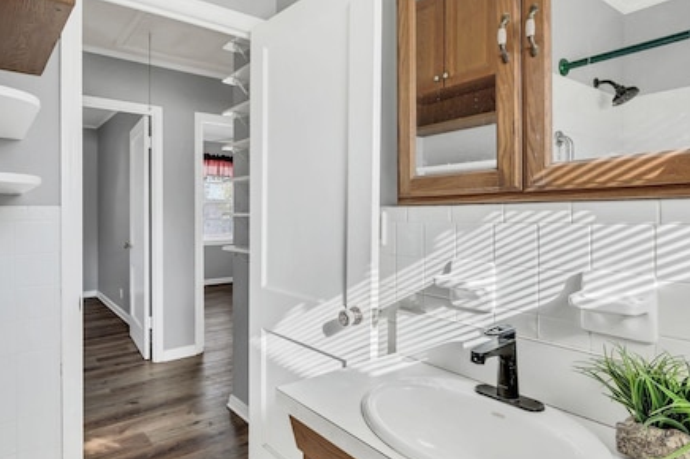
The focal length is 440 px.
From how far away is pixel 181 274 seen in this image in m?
3.52

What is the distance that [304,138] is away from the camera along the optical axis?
5.35 feet

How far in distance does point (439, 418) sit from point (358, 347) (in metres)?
0.40

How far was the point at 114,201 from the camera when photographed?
4.68 meters

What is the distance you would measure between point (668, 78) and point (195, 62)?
3.28 metres

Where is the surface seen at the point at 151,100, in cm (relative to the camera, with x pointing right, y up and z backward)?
(-159, 105, -337)

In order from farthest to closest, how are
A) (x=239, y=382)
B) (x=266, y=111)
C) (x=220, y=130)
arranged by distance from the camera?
(x=220, y=130) → (x=239, y=382) → (x=266, y=111)

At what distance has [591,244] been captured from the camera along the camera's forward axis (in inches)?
41.5

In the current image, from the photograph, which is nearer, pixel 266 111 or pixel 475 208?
pixel 475 208

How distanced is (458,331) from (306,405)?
0.51m

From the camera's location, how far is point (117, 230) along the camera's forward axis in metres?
4.60

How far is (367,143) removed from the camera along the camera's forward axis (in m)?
1.38

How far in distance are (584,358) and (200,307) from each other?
3147mm

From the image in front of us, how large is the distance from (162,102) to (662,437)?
359 cm

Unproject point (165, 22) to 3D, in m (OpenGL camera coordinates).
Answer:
(-1.20, 1.37, -2.75)

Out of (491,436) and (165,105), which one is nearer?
(491,436)

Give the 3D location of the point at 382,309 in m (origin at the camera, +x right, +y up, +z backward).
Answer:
(0.11, -0.26, -1.49)

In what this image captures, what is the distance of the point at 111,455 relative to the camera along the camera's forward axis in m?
2.08

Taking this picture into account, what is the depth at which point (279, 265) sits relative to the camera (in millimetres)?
1768

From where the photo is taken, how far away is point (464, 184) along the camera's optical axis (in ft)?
4.21

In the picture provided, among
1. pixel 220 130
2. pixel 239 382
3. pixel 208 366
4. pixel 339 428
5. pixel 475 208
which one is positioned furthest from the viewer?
pixel 220 130

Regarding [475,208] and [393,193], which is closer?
[475,208]

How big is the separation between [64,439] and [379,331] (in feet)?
3.83
